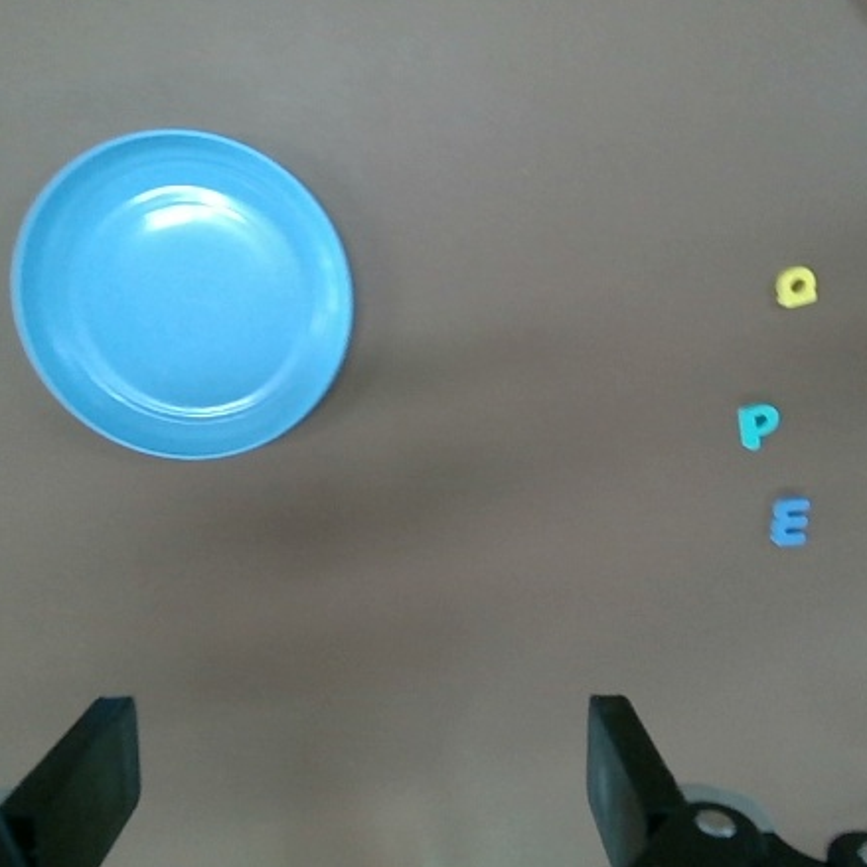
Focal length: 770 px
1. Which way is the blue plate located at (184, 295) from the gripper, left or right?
left
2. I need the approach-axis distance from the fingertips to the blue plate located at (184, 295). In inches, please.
12.5
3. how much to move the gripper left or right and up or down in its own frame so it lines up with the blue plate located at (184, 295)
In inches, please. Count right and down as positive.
(-5.2, -4.5)
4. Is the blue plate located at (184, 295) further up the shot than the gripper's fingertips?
yes
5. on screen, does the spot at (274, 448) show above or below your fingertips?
above
